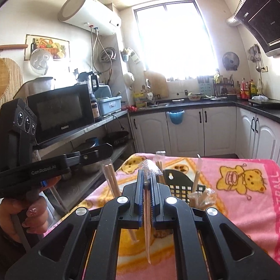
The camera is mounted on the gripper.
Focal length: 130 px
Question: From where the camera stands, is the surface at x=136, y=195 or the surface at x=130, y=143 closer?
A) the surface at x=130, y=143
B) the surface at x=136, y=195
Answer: B)

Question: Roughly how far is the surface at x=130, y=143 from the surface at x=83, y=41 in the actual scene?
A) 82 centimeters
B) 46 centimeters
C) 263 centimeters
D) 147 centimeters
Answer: D)

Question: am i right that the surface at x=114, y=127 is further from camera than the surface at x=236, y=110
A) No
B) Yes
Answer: B)

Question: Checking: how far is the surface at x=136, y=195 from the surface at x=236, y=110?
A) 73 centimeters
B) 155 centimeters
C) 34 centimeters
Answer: B)

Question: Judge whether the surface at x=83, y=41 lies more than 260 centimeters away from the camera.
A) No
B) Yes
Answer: A)

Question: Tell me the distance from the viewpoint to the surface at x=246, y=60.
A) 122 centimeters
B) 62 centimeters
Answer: A)

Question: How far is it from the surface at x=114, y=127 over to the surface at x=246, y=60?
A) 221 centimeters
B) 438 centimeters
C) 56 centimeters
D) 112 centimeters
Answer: A)

